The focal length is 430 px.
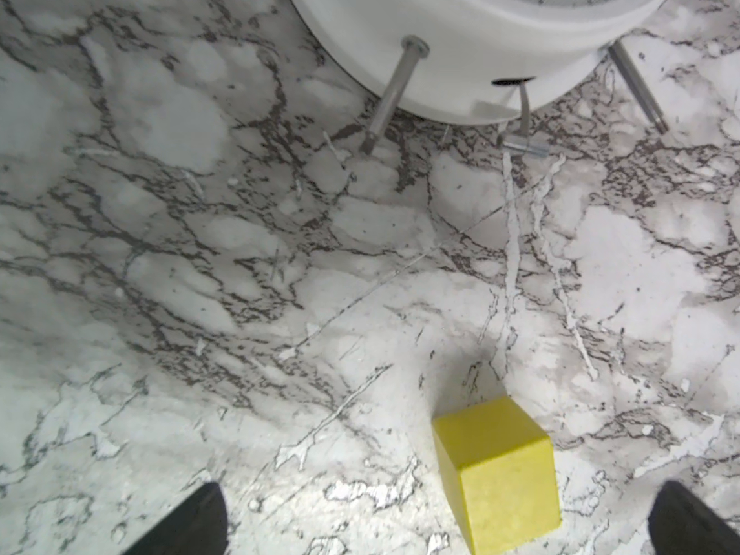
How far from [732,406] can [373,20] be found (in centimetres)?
20.1

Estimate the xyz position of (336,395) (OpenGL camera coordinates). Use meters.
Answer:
(-0.009, -0.036, -0.145)

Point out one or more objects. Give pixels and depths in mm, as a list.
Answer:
- clock (470, 19): 83 mm
- yellow cube (496, 487): 123 mm

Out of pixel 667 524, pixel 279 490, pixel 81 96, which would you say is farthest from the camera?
pixel 279 490

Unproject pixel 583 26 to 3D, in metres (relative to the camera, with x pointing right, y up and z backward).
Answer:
(0.044, 0.049, -0.083)

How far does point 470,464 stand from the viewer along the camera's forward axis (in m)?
0.12

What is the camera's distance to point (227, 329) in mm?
138

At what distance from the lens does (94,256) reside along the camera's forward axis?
0.430 feet

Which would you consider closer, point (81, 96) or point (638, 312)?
point (81, 96)

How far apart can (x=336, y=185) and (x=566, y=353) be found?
10.0 centimetres

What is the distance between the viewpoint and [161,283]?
0.439ft

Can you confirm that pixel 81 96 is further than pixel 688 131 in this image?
No

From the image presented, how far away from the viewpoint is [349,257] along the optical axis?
0.456ft

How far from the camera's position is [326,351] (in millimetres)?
142

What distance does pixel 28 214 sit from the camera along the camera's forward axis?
128 millimetres

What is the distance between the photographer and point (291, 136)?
13.2cm

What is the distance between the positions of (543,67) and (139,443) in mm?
148

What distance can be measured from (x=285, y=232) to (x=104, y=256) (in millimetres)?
47
